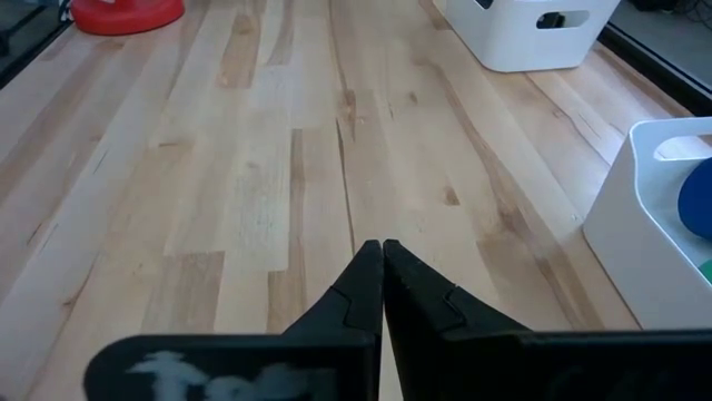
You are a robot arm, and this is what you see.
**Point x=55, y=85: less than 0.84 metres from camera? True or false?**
true

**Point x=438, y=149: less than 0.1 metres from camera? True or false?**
false

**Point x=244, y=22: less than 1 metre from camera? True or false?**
true

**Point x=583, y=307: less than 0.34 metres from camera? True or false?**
true

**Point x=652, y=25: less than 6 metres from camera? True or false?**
true

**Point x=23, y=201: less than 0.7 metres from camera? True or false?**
true

